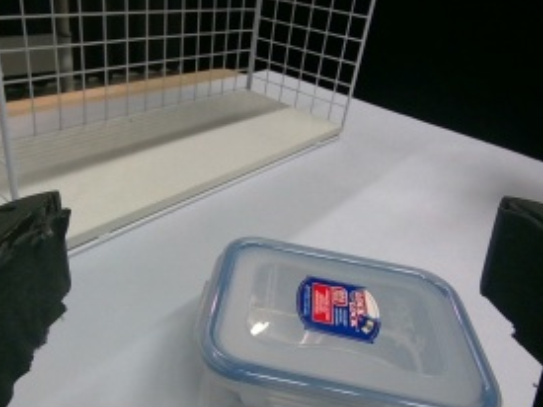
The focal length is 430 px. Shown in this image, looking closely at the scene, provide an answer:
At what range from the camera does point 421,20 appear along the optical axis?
729mm

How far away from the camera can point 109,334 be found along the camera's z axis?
22.7 cm

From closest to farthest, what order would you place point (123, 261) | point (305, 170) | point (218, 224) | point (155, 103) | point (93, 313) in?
point (93, 313), point (123, 261), point (218, 224), point (305, 170), point (155, 103)

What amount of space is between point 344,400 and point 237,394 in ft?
0.142

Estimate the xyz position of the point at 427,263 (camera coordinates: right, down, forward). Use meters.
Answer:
(0.117, 0.045, 0.336)

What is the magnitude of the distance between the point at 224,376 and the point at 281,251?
0.083m

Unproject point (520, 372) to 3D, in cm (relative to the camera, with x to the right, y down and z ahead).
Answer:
(14.2, 9.7, 25.9)

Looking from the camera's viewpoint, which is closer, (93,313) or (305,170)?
(93,313)

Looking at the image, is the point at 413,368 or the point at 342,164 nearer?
the point at 413,368

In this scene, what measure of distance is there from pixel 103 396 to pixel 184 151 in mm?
250

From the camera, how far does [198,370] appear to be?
0.219 m

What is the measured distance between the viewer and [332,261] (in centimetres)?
23.7

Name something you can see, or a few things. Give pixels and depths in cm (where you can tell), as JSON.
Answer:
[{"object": "white wire rack", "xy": [115, 87]}, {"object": "red-blue label", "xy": [344, 326], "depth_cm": 19.2}]

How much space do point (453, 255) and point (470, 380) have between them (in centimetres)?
18.5

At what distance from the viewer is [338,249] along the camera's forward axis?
33.3 cm

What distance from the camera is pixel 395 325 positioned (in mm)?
200

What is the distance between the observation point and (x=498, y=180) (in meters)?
0.499

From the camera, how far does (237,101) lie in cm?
54.9
